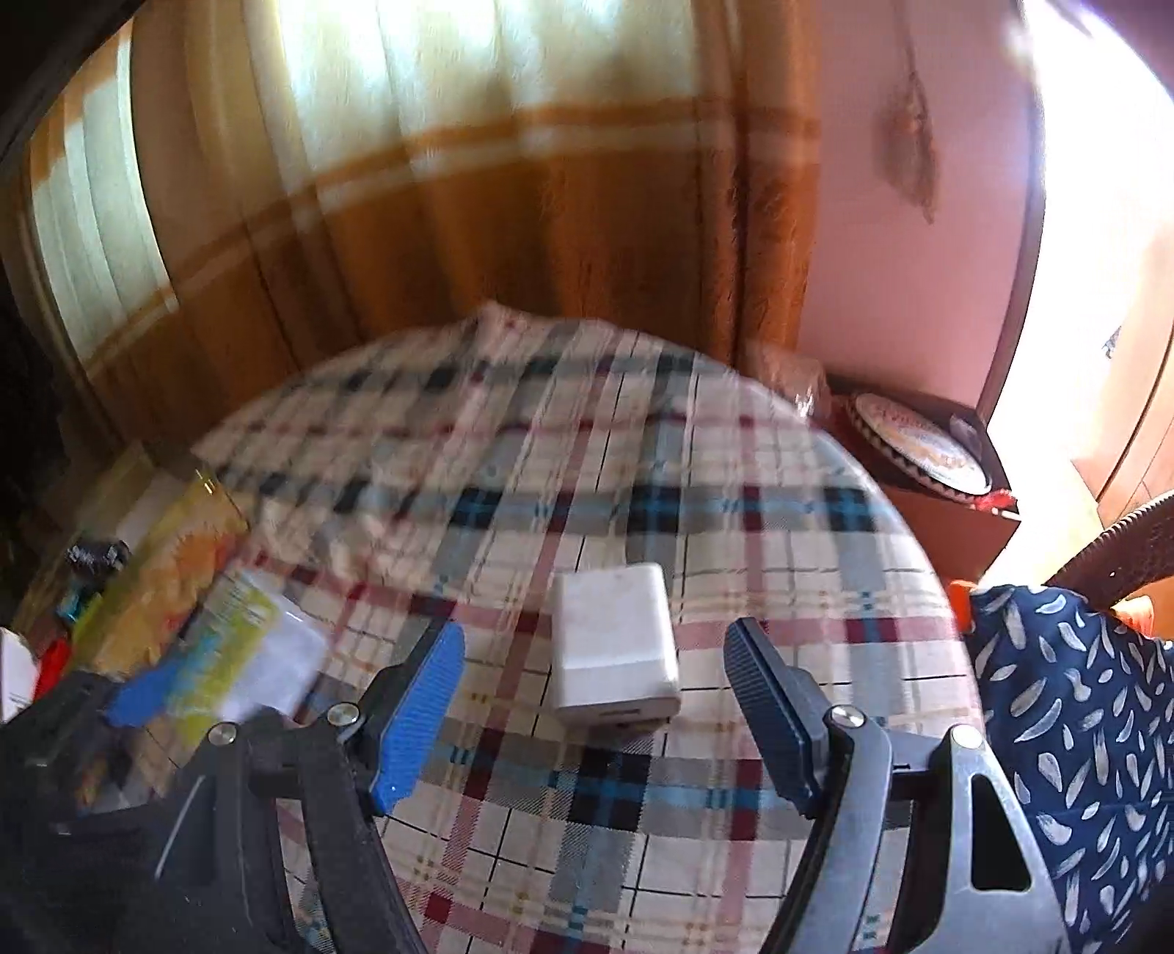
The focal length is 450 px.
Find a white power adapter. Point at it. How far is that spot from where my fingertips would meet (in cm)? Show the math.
Where the fingertips would meet: at (596, 630), depth: about 12.9 cm
White power adapter: at (613, 650), depth: about 12.7 cm
Forward = object depth - fingertip depth = 12.7 - 12.9 = -0.2 cm
Right of the fingertips: about 0.5 cm
Down from the fingertips: about 0.6 cm
Distance = sqrt(forward^2 + right^2 + down^2) = sqrt((-0.2)^2 + 0.5^2 + 0.6^2) = 0.8 cm
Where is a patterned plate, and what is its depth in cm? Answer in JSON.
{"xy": [918, 448], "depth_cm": 50.2}
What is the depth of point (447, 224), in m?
0.463
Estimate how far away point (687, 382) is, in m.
0.235
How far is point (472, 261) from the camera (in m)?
0.510
